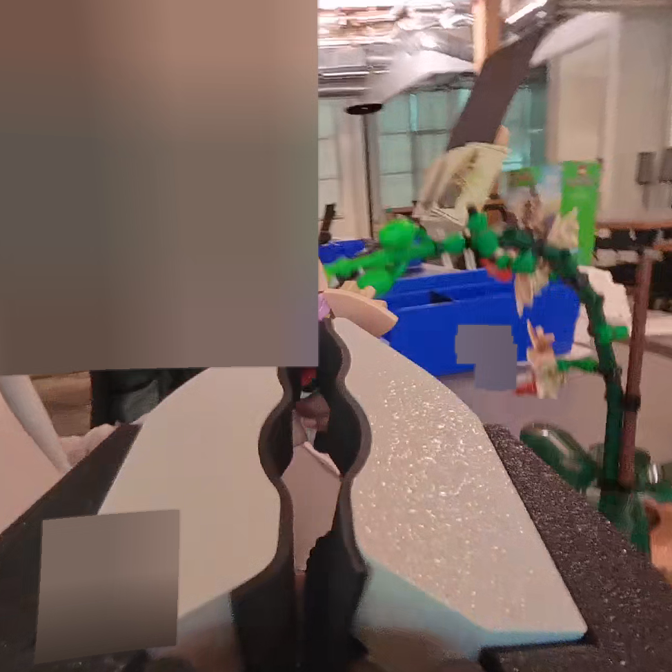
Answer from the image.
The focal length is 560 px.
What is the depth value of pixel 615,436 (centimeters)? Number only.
26.6

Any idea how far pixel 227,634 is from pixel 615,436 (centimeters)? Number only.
24.8

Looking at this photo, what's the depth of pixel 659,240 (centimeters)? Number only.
259.0

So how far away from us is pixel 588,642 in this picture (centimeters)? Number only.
6.1

